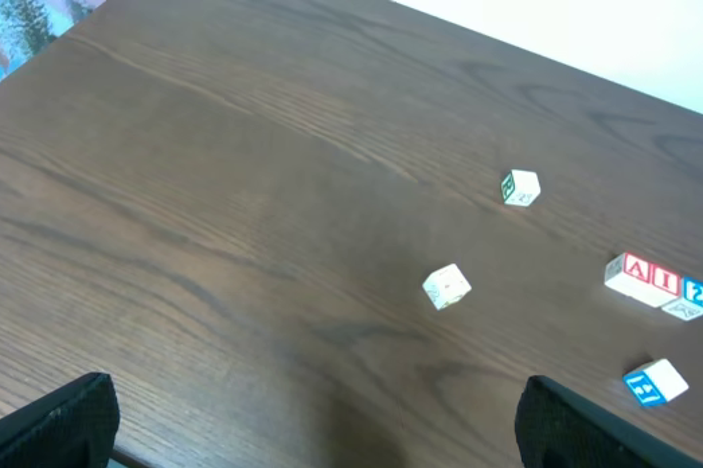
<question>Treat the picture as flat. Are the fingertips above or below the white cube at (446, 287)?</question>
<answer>The fingertips appear below the white cube at (446, 287) in the picture.</answer>
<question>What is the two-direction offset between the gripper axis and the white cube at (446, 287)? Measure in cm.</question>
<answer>It's 12.9 centimetres right and 15.4 centimetres down.</answer>
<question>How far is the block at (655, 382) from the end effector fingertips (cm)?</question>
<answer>approx 44.5 centimetres</answer>
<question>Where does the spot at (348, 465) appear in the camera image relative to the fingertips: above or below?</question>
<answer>The spot at (348, 465) appears below the fingertips in the camera image.</answer>
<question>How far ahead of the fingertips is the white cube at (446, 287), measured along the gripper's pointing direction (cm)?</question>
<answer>29.2 centimetres along the approach axis.</answer>
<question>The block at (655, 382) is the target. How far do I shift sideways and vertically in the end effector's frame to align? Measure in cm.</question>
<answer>The gripper should go 31.3 centimetres right and 21.8 centimetres down.</answer>
